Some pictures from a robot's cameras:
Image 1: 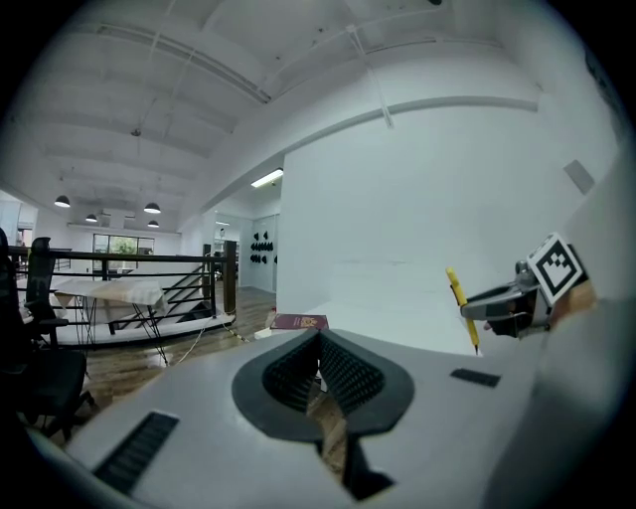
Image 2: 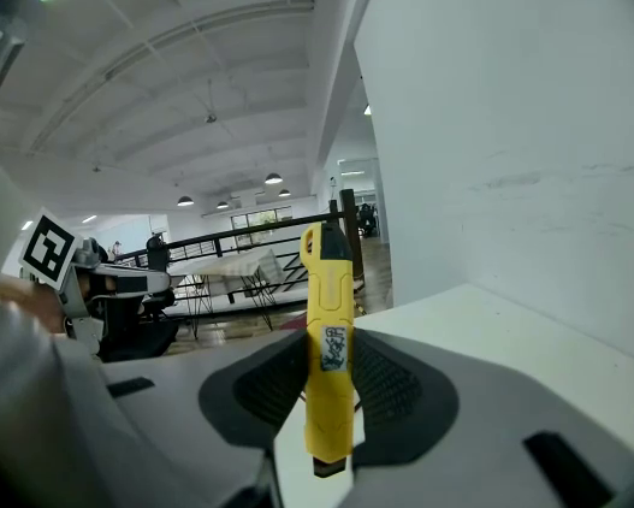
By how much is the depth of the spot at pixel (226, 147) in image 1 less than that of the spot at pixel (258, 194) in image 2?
290.5 centimeters

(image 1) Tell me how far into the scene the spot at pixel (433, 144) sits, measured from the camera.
68.4 centimeters

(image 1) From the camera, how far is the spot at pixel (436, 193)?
69.9 centimeters

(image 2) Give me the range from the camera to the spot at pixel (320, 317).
10.8 centimeters

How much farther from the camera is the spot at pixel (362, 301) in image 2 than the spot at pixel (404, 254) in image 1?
128.1 centimeters

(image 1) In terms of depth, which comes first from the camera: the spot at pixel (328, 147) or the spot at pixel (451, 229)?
The spot at pixel (451, 229)

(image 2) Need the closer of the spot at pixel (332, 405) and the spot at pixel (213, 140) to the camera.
The spot at pixel (332, 405)

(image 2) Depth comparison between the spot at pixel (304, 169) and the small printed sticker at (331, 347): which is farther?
The spot at pixel (304, 169)

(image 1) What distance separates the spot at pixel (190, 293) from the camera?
262.0 centimeters

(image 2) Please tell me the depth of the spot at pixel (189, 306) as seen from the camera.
221.6 centimeters

